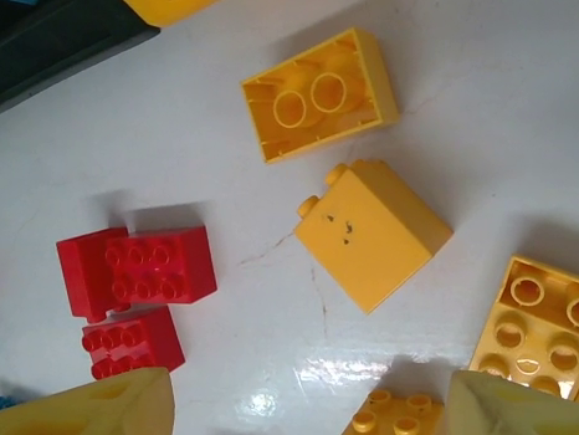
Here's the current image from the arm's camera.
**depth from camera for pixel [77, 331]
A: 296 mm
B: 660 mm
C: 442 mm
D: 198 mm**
A

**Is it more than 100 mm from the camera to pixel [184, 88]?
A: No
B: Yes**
B

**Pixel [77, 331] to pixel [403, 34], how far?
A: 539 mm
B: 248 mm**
B

